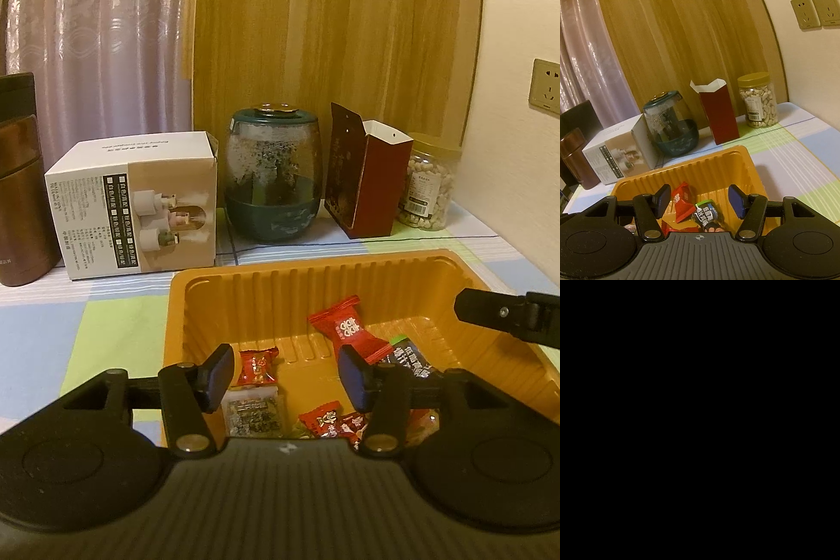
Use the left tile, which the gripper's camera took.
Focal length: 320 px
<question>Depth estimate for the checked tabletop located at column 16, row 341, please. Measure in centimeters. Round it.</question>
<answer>It's roughly 24 cm from the lens.</answer>
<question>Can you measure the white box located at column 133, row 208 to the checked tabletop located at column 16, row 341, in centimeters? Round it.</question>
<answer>Roughly 19 cm.</answer>
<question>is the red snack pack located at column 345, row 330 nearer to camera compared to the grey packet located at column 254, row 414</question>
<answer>No</answer>
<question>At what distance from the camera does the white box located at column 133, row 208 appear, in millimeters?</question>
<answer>Around 300 mm.</answer>
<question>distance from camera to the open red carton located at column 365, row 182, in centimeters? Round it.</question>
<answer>38 cm or so.</answer>
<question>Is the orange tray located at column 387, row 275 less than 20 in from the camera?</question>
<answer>Yes</answer>
